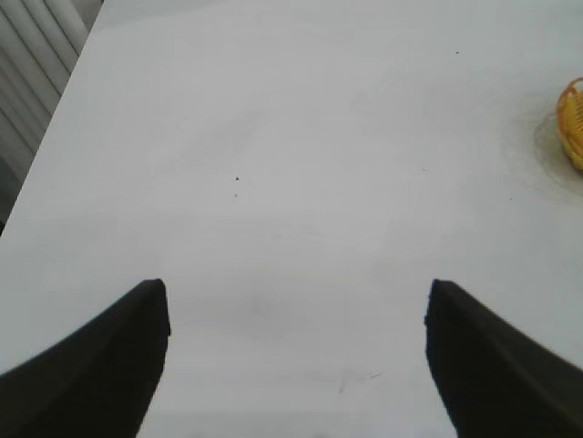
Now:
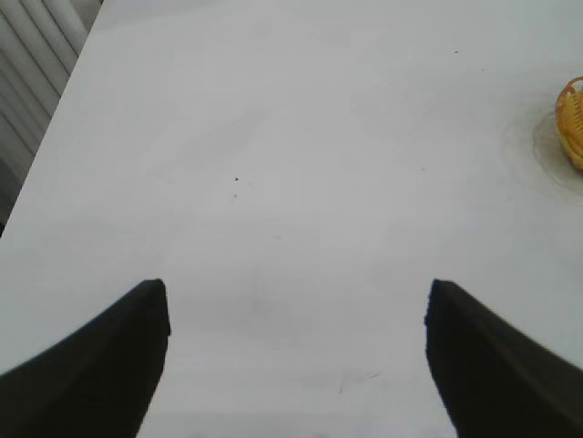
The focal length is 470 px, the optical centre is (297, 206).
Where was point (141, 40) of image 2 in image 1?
[142, 39]
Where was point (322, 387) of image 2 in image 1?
[322, 387]
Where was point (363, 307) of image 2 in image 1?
[363, 307]
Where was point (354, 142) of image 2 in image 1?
[355, 143]
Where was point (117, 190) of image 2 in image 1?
[118, 189]
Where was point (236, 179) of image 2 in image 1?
[236, 178]
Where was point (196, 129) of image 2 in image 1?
[196, 128]
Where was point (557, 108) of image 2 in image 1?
[559, 108]
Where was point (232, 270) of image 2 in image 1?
[233, 270]
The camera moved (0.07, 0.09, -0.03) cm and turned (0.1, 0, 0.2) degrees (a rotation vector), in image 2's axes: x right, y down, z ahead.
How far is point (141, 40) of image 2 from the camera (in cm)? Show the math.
In image 1: (142, 39)
Lens distortion: small
Without the rotation = (142, 39) rotated by (-0.1, 0, -0.2) degrees = (142, 40)
Disparity in x = 142 - 141 = 1 px, too small to triangulate
Depth by eye: about 56.6 cm
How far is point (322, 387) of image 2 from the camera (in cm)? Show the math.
In image 1: (322, 387)
Lens distortion: small
Without the rotation = (322, 387) rotated by (-0.1, 0, -0.2) degrees = (323, 388)
Disparity in x = 323 - 322 = 1 px, too small to triangulate
Depth by eye: about 32.8 cm
